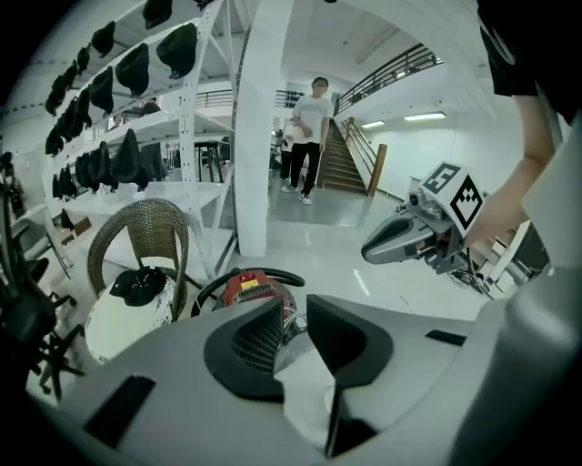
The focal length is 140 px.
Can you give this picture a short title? Gripper's view of a bright workshop
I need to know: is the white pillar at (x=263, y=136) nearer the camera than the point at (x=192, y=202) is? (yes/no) no
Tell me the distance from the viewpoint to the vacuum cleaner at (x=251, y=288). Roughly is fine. 16 inches
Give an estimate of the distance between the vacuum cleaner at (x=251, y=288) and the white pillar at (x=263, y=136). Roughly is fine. 36 inches
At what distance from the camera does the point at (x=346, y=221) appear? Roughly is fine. 58 inches
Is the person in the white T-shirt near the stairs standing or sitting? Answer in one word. Standing
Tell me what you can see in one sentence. Past my gripper jaws there is a bright indoor space with shelves of dark hats, a wicker chair, a red-topped machine on the floor, people near a staircase, and another gripper with black-and-white markers at the right.
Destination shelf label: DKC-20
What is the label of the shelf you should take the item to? DKC-20
